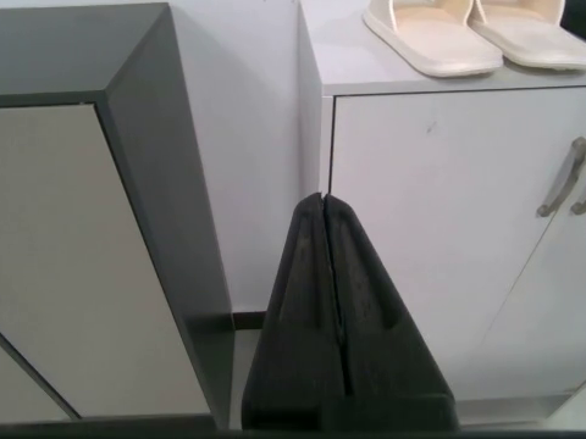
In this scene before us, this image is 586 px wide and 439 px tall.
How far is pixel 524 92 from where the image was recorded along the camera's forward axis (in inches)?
12.41

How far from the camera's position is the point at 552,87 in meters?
0.32

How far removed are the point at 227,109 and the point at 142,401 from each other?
490 mm

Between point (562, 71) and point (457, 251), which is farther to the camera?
point (457, 251)

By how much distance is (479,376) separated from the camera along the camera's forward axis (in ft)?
2.11

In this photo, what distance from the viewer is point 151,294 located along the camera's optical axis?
1.527 ft

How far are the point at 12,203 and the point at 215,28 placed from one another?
32.4 cm

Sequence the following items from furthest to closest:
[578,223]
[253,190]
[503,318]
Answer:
[253,190] > [503,318] > [578,223]

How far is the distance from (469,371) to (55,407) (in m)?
0.68

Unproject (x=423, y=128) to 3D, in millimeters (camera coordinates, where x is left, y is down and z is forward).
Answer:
(-108, -75, 331)

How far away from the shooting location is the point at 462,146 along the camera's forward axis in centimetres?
34.5

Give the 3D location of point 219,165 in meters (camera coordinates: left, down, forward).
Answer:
(0.121, -0.089, 0.657)

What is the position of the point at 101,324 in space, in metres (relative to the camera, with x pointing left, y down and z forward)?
(0.242, 0.134, 0.499)

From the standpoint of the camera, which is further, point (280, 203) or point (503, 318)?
point (280, 203)

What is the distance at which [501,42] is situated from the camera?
339 mm

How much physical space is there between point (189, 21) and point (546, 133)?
43.3cm

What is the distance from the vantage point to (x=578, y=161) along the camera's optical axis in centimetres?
35.3

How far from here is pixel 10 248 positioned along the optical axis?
40.5cm

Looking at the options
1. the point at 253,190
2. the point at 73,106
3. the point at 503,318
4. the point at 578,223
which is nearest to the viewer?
the point at 73,106

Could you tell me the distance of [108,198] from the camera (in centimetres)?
37.1

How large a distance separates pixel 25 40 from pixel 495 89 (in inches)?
17.65

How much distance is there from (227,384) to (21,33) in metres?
0.68

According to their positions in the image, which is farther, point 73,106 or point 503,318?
point 503,318
